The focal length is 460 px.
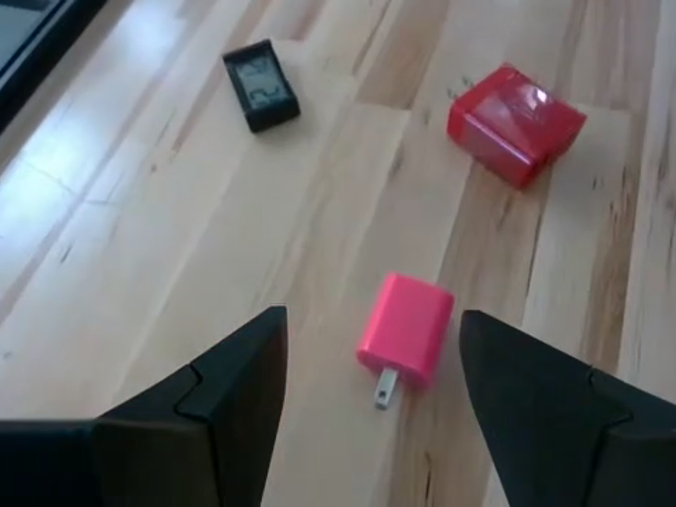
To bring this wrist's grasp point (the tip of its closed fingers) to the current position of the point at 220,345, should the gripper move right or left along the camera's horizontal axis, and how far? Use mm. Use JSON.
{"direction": "left", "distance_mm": 30}

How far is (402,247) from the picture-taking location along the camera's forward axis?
0.25 meters

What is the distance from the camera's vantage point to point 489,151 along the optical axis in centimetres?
25.2

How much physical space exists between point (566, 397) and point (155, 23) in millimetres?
399

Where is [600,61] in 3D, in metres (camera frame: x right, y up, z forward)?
(0.166, 0.121, 0.289)

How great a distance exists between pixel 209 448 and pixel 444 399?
0.17 meters

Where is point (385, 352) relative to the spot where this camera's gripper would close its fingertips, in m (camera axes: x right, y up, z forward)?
(0.011, -0.021, 0.079)

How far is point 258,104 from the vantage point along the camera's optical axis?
28.9 cm

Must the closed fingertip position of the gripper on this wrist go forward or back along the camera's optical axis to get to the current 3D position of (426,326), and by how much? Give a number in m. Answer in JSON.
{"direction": "forward", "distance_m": 0.083}

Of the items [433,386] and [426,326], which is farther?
[433,386]

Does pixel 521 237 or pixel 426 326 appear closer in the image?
pixel 426 326

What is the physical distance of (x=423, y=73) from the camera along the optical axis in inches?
11.89

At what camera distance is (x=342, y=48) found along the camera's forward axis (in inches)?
12.65

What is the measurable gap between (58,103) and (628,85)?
386 millimetres

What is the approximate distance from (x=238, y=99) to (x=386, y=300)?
0.570 ft

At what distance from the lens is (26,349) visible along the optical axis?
246 millimetres

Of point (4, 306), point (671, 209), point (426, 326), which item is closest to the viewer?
point (426, 326)

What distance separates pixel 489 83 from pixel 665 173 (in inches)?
4.21

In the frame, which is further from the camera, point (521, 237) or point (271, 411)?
point (521, 237)

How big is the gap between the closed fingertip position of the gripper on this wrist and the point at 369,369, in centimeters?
11.7

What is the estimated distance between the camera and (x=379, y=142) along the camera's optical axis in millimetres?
280

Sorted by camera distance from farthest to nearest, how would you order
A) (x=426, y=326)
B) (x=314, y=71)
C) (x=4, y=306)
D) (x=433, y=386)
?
(x=314, y=71) > (x=4, y=306) > (x=433, y=386) > (x=426, y=326)

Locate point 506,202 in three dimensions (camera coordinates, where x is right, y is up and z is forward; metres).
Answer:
(0.092, 0.028, 0.252)

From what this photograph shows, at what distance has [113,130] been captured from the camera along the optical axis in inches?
12.29

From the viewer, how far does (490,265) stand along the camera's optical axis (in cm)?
23.6

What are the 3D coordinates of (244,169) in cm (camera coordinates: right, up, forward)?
(-5.8, 5.2, 28.4)

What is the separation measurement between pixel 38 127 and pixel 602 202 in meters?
0.37
